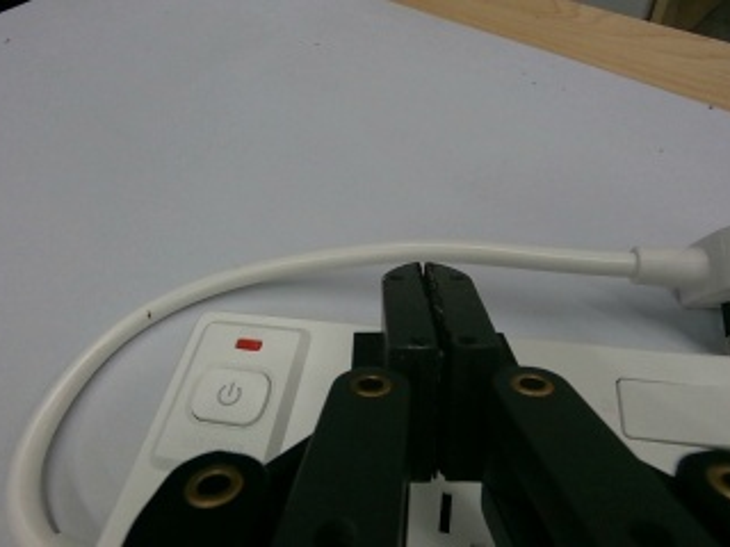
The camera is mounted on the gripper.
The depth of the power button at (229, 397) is 11.7 cm.
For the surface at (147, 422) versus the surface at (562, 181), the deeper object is the surface at (562, 181).
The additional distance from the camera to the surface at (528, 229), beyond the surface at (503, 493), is 10.4 cm.
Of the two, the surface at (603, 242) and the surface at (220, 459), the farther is the surface at (603, 242).
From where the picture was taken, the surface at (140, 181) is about 21.6 cm away.
